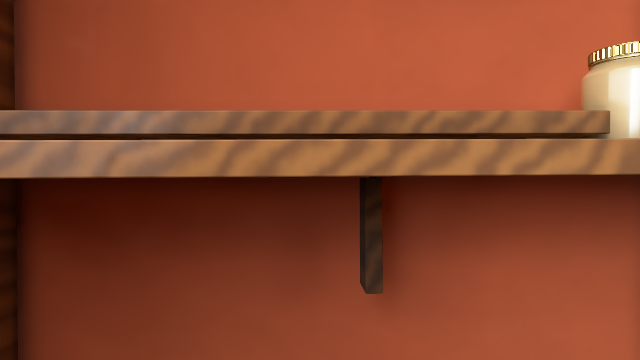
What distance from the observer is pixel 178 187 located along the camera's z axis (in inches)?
29.41

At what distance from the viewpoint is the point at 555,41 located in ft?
2.533

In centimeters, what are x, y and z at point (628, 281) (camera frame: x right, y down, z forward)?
(54.2, 17.8, 78.1)

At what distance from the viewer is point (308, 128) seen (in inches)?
21.88

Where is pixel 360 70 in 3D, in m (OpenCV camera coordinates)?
(0.069, -0.187, 0.758)

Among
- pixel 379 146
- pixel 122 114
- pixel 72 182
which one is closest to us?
pixel 379 146

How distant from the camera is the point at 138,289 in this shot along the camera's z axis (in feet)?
2.447

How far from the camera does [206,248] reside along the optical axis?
750mm

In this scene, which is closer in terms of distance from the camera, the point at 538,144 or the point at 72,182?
the point at 538,144

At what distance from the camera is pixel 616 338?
781 millimetres

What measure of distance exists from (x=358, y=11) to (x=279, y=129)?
0.324 metres

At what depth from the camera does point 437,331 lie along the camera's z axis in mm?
768

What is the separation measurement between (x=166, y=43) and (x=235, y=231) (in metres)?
0.335

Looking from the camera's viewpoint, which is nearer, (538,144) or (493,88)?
(538,144)

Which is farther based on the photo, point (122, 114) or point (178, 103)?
point (178, 103)

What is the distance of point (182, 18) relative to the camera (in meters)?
0.745

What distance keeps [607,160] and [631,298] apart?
489 millimetres

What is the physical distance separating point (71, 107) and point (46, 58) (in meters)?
0.090

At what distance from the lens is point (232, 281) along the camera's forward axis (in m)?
0.752

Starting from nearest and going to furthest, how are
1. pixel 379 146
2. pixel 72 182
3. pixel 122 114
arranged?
1. pixel 379 146
2. pixel 122 114
3. pixel 72 182

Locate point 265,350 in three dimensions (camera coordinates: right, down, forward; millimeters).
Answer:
(-93, 290, 756)

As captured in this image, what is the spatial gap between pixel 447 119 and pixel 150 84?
48.7 centimetres

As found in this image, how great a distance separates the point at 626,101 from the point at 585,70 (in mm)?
248
